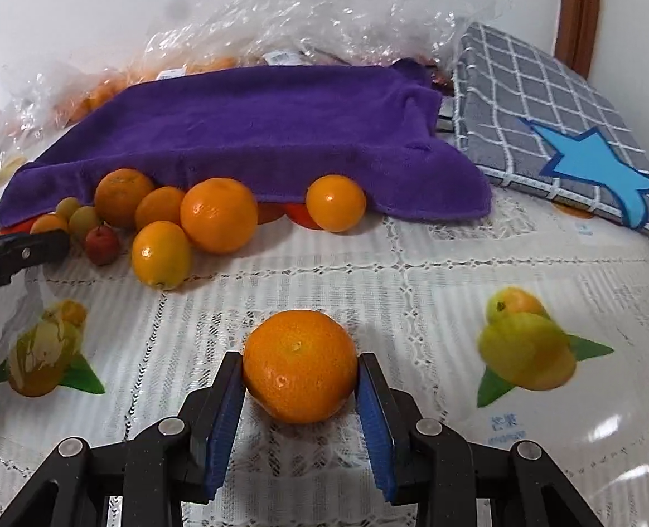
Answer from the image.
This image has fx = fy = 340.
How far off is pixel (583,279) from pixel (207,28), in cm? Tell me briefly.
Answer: It comes to 52.2 cm.
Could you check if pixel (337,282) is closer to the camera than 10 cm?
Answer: nope
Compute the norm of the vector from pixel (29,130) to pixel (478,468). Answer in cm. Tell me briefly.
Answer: The distance is about 56.9 cm.
